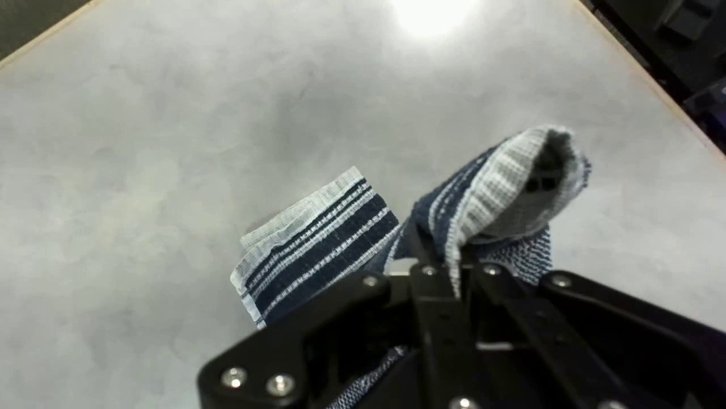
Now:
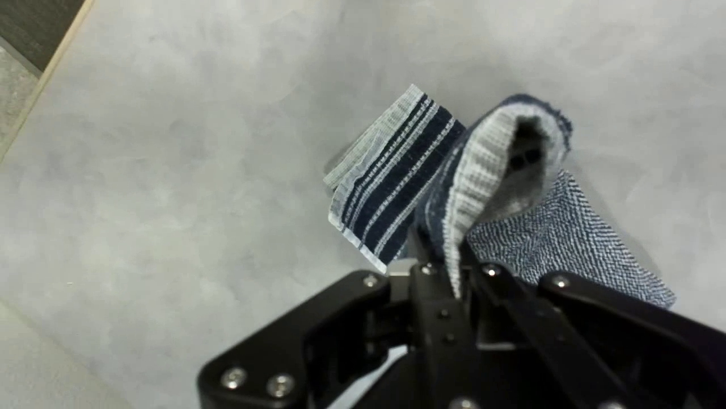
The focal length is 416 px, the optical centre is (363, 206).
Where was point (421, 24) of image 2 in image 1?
[374, 117]
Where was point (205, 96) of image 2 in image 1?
[145, 131]
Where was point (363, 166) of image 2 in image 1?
[286, 235]
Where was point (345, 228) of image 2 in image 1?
[246, 294]
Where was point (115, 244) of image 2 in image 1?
out of view
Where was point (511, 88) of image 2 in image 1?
hidden
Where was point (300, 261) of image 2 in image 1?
[187, 328]
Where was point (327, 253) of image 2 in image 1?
[219, 329]
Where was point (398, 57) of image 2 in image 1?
[347, 139]
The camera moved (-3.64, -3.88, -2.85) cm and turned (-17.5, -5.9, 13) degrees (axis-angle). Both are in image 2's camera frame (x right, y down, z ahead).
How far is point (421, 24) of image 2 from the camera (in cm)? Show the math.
Same point in image 1: (374, 117)
Lens distortion: small
With the camera's turn undone = (374, 117) rotated by (17.5, 5.9, -13) degrees = (382, -36)
Shift in y = -36 - 24 = -60 px
Pixels from centre = -36 - 206 = -242 px
Depth = (focal length * move down - pixels from centre * move ahead) / shift = (416 * (-3.88) - (-242) * (-2.85)) / (-60) = (-1614.08 - 689.7) / (-60) = -2303.78 / (-60) = 38.4 cm
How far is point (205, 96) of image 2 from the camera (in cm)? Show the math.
Same point in image 1: (145, 131)
Lens distortion: small
With the camera's turn undone = (145, 131) rotated by (17.5, 5.9, -13) degrees = (155, 47)
Shift in x = 155 - 205 = -50 px
Pixels from centre = 155 - 363 = -208 px
Depth = (focal length * move right - pixels from centre * move ahead) / shift = (416 * (-3.64) - (-208) * (-2.85)) / (-50) = (-1514.24 - 592.8) / (-50) = -2107.04 / (-50) = 42.1 cm
